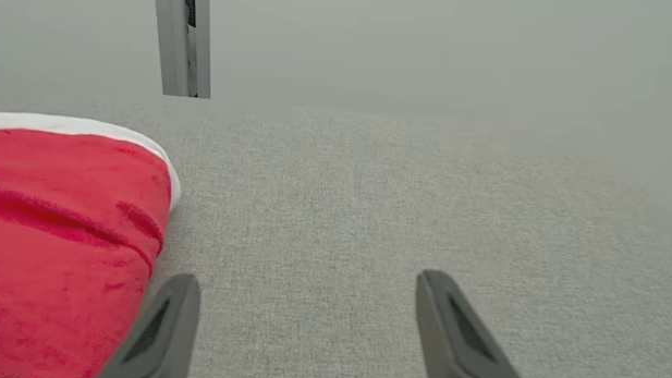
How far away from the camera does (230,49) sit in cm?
57.5

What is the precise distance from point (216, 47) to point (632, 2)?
460mm

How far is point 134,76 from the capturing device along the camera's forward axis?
574mm

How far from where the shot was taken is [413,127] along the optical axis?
0.41m

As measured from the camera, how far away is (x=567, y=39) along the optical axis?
624mm

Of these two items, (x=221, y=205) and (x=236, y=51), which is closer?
(x=221, y=205)

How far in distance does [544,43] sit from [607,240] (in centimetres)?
35.7

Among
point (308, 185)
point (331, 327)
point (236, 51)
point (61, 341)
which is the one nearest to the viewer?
point (61, 341)

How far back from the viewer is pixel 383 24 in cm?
58.3

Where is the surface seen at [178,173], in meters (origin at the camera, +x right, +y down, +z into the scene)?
(-0.093, -0.009, 0.308)

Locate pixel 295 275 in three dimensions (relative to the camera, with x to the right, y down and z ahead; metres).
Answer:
(-0.020, 0.041, 0.255)

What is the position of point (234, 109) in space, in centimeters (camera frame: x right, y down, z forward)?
(-7.6, -5.8, 39.3)

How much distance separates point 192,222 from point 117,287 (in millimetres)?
92

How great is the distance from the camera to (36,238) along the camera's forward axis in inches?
7.03

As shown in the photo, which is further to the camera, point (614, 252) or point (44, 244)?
point (614, 252)

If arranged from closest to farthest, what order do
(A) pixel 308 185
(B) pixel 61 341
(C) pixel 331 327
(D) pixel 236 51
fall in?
(B) pixel 61 341
(C) pixel 331 327
(A) pixel 308 185
(D) pixel 236 51

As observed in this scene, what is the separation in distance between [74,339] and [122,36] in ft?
1.52

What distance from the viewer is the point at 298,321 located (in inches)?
9.12

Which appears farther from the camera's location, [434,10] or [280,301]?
[434,10]

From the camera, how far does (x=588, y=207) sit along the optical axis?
36.0 cm

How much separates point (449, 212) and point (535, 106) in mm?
397

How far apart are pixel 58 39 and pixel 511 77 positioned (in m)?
0.51

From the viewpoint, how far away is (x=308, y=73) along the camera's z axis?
0.60 m
